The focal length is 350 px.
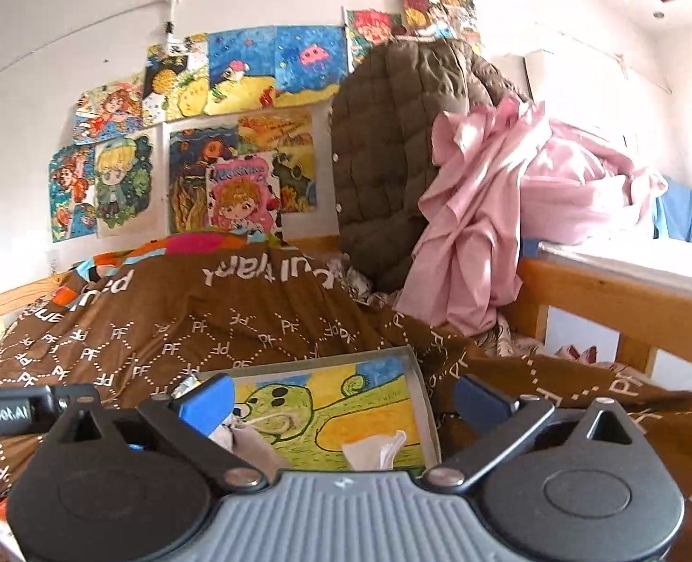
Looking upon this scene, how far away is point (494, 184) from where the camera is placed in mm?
475

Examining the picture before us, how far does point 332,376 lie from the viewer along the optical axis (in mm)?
494

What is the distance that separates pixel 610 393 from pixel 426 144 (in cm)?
58.9

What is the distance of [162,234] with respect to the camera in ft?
3.679

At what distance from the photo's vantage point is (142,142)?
1.048m

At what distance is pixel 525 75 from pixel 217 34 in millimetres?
1343

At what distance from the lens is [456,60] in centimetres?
67.6

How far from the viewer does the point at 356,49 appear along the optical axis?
3.664ft

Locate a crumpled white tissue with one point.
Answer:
(375,450)

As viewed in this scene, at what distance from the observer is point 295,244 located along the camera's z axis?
1167 millimetres

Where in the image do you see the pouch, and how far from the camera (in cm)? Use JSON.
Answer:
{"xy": [253, 446], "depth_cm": 33.5}

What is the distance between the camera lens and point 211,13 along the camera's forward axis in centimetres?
99.2

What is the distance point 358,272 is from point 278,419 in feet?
1.667

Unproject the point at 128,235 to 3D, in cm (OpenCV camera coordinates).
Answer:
(-80.8, -17.5, 109.5)

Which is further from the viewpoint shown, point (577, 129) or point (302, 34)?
point (302, 34)

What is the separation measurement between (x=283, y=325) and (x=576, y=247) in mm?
504

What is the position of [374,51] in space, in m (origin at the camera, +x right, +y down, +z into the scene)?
(0.076, -0.617, 0.779)

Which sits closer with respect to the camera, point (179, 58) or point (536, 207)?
point (536, 207)

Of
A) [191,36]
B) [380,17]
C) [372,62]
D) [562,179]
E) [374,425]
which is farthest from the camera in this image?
[380,17]
